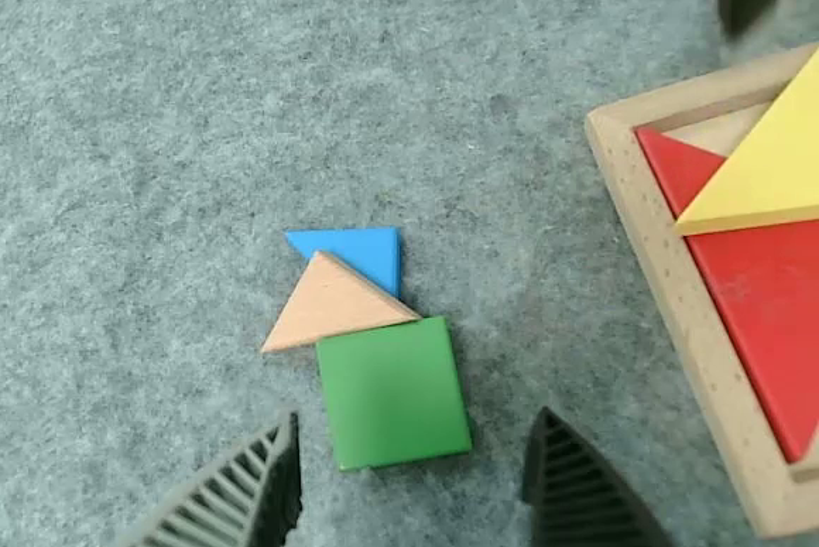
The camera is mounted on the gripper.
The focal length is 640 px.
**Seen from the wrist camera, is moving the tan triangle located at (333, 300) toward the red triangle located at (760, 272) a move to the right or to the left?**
right

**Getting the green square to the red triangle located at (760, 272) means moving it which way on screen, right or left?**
right

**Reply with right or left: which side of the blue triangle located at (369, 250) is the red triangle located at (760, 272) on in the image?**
right

